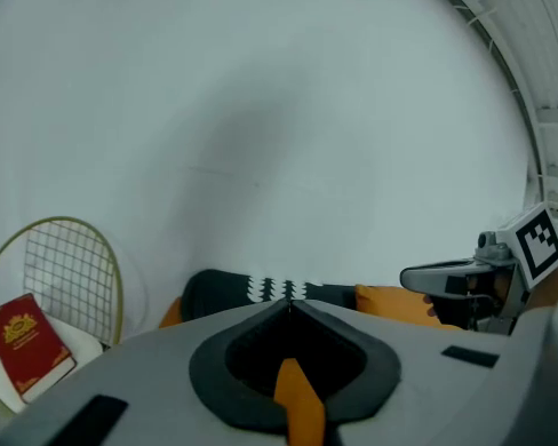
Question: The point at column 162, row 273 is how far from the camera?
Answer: In camera coordinates, the point at column 162, row 273 has a depth of 483 mm.

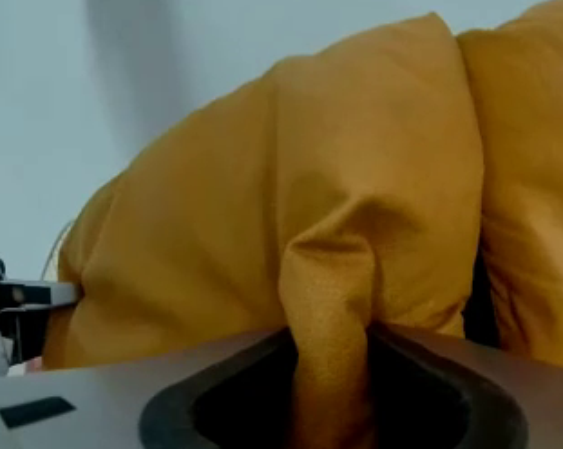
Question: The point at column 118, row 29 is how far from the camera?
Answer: In camera coordinates, the point at column 118, row 29 has a depth of 343 mm.

